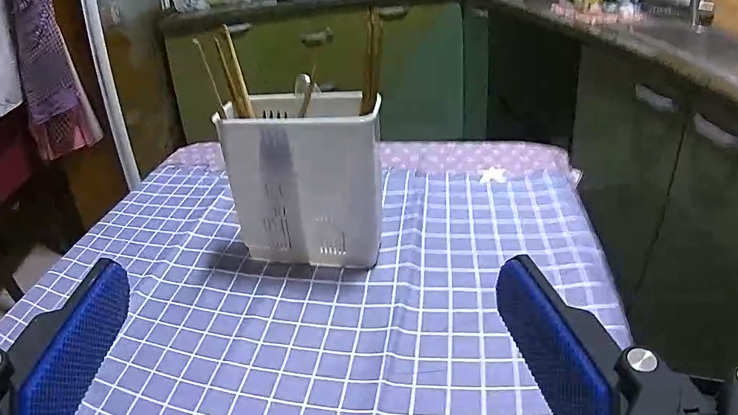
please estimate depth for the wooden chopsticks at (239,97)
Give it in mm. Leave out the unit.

437

